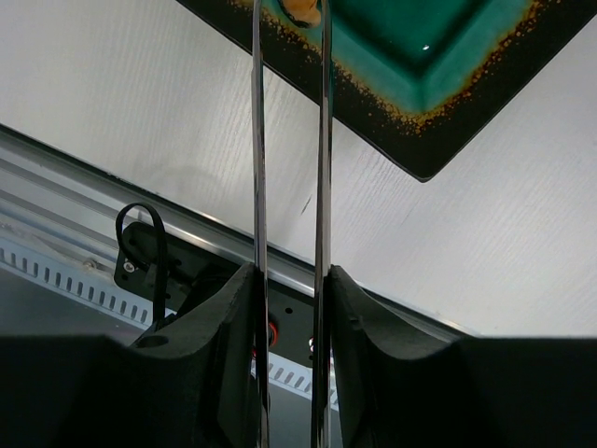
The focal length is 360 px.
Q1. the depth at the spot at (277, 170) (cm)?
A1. It's about 25.8 cm away.

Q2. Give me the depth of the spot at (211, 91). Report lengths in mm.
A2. It's roughly 239 mm from the lens.

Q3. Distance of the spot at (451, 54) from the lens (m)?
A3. The depth is 0.200 m.

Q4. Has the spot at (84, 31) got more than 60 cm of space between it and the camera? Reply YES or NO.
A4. NO

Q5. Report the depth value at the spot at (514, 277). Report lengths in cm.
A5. About 27.3 cm from the camera.

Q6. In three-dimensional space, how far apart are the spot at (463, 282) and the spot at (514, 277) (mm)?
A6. About 37 mm apart.

